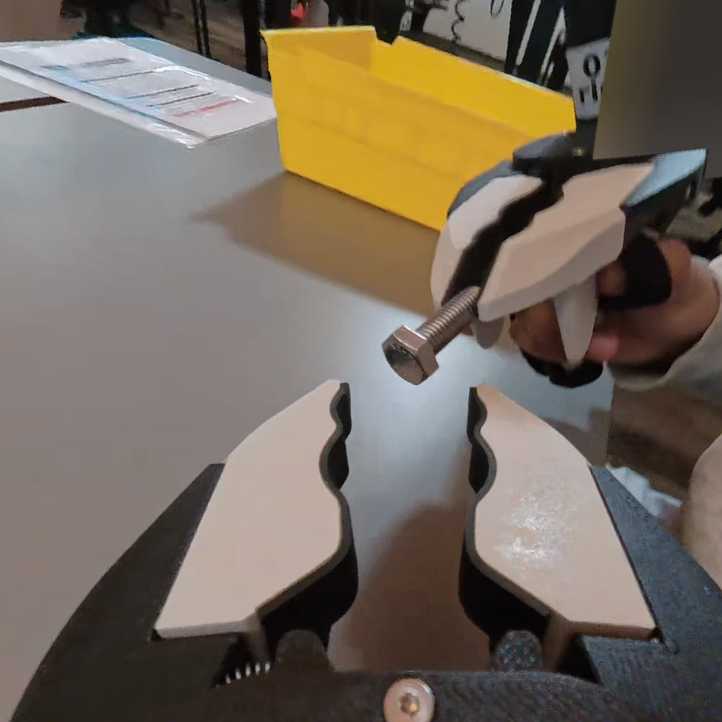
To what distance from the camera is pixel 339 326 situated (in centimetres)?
29.7

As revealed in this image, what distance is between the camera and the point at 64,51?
2.051 feet

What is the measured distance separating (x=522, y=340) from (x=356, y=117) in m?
0.275

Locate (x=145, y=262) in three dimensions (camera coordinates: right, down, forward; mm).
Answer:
(-141, -62, 321)

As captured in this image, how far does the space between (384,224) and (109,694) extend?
406mm

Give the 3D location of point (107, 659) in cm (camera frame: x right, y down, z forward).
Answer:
(-3.4, 4.1, 5.9)

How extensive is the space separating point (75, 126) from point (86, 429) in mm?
377

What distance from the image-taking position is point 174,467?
8.01 inches

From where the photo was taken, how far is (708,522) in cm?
19.7

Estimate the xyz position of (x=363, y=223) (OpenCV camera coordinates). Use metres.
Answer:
(0.007, -0.123, 0.416)

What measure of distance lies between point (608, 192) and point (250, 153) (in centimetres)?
42.7

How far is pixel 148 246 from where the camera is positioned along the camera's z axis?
337mm

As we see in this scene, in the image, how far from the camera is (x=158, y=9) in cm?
414.4

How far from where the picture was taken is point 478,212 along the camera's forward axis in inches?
6.50

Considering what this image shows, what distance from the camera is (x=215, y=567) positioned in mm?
71

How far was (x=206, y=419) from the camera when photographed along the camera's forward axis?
0.227 metres
